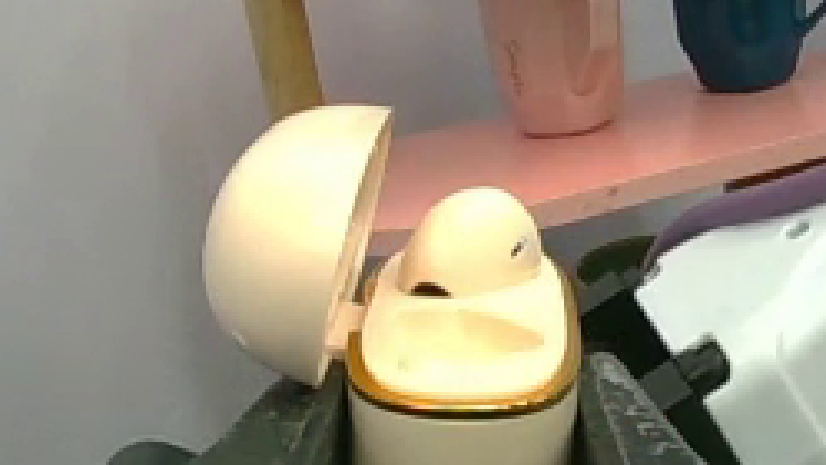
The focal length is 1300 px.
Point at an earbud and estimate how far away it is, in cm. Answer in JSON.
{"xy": [476, 247], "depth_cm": 12.9}
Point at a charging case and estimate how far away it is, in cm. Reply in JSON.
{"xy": [452, 333], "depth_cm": 12.2}
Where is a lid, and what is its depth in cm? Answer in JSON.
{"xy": [290, 224], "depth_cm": 12.1}
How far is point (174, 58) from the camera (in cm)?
79.4
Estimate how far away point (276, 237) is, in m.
0.120
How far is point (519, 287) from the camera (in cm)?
12.9
